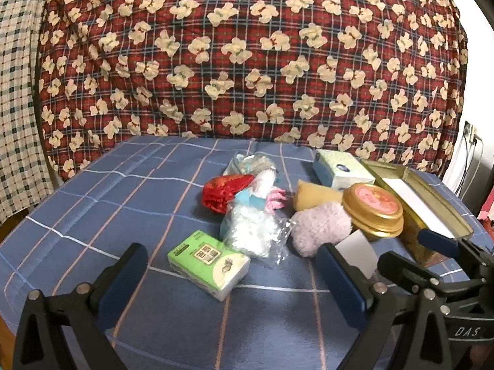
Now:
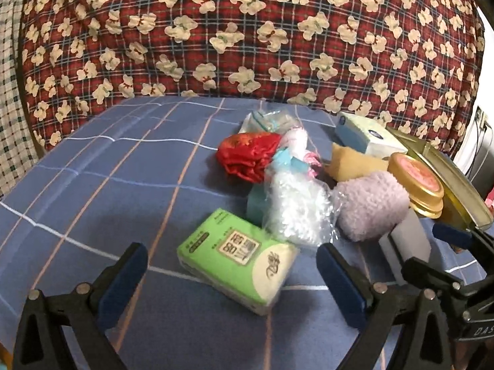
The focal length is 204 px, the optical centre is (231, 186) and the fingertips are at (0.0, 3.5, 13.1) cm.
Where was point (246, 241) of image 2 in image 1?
[212, 251]
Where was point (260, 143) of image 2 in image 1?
[231, 184]
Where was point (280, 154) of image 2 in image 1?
[241, 193]
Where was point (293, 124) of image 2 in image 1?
[267, 165]
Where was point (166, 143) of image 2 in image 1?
[166, 181]
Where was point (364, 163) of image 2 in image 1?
[319, 196]
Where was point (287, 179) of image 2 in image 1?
[241, 211]
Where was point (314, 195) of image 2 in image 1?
[264, 221]
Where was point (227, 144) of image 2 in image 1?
[209, 184]
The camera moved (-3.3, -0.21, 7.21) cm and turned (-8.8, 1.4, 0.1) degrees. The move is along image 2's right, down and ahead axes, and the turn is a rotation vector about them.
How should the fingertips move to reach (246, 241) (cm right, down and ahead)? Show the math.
In image 1: (212, 251)
Lens distortion: small
Corrected for the turn = (212, 251) rotated by (8.8, -1.4, -0.1) degrees = (208, 218)
Disparity in x = 208 - 246 = -38 px
Pixels from centre = 208 - 231 = -23 px
Depth = (focal length × move right - pixels from centre × move ahead) / disparity = (204 × (-3.3) - (-23) × 7.21) / (-38) = (-673.2 - (-165.83)) / (-38) = -507.37 / (-38) = 13.4 cm
Right of the camera = (x - centre x) × depth / focal length = (246 - 231) × 13.4 / 204 = 1.0 cm
Down from the camera = (y - centre y) × depth / focal length = (241 - 186) × 13.4 / 204 = 3.6 cm
From the fingertips = (right, down, depth) - fingertips = (1.0, 3.6, 13.4) - (0.0, 3.5, 13.1) = (1.0, 0.1, 0.3) cm
Between the fingers? yes
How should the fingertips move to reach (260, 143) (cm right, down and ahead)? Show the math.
In image 1: (231, 184)
Lens distortion: small
Corrected for the turn = (231, 184) rotated by (8.8, -1.4, -0.1) degrees = (226, 152)
Disparity in x = 226 - 260 = -34 px
Pixels from centre = 226 - 231 = -5 px
Depth = (focal length × move right - pixels from centre × move ahead) / disparity = (204 × (-3.3) - (-5) × 7.21) / (-34) = (-673.2 - (-36.05)) / (-34) = -637.15 / (-34) = 18.7 cm
Right of the camera = (x - centre x) × depth / focal length = (260 - 231) × 18.7 / 204 = 2.7 cm
Down from the camera = (y - centre y) × depth / focal length = (143 - 186) × 18.7 / 204 = -3.9 cm
From the fingertips = (right, down, depth) - fingertips = (2.7, -3.9, 18.7) - (0.0, 3.5, 13.1) = (2.7, -7.4, 5.6) cm
Between the fingers? no
